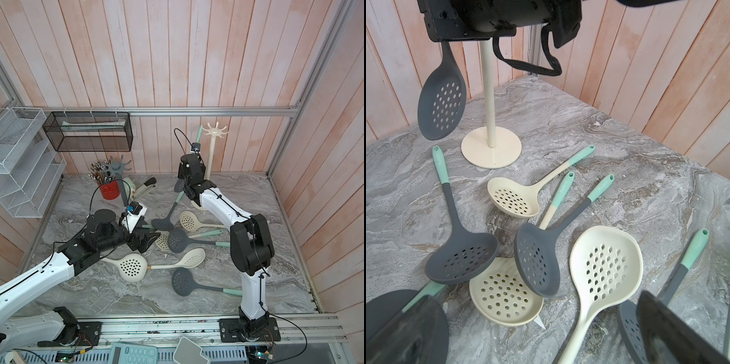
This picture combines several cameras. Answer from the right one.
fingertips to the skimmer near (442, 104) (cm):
28
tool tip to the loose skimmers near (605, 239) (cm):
26
